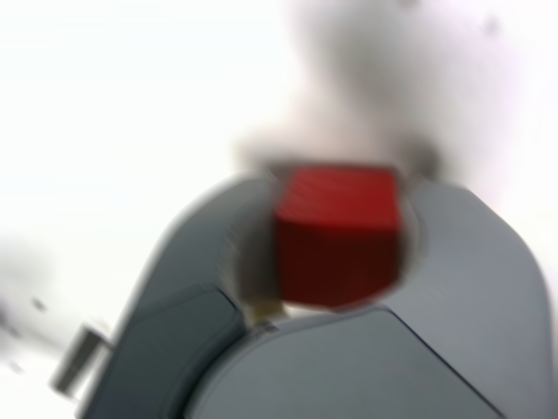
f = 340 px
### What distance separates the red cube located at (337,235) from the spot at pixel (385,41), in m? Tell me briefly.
roughly 0.075 m

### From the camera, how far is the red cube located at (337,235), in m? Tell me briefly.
About 0.111 m from the camera.

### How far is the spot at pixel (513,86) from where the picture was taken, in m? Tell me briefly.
About 0.124 m.

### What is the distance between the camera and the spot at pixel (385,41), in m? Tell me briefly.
Estimated at 0.125 m.

